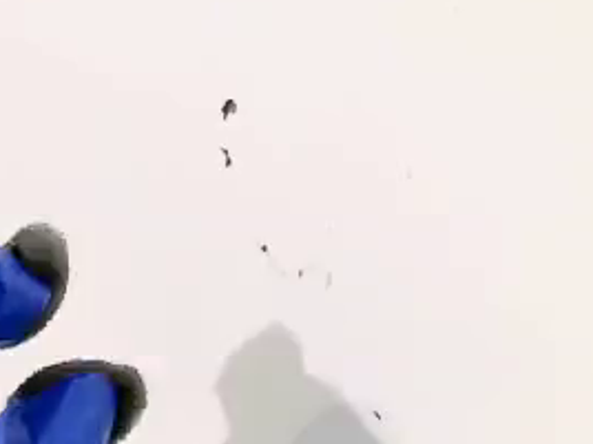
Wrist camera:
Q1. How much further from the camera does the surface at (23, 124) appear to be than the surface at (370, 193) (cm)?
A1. 10.0 centimeters

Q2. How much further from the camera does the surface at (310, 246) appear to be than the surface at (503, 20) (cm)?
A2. 2.0 centimeters

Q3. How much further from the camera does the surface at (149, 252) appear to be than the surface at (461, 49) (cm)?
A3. 5.1 centimeters

